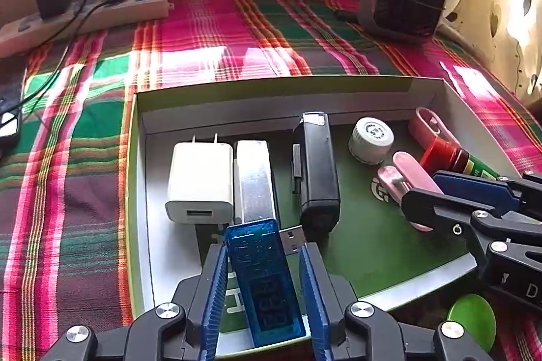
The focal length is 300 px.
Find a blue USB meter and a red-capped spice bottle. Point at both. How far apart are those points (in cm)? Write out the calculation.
Blue USB meter: at (257, 254), depth ≈ 12.0 cm
Red-capped spice bottle: at (442, 154), depth ≈ 16.7 cm
Difference across the image ≈ 12.5 cm
Depth difference = 16.7 − 12.0 = 4.7 cm
Distance = √(difference across the image² + depth difference²) = √(12.5² + 4.7²) = 13.4 cm
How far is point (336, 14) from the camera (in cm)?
37.0
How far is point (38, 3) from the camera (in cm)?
25.6
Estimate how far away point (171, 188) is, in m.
0.14
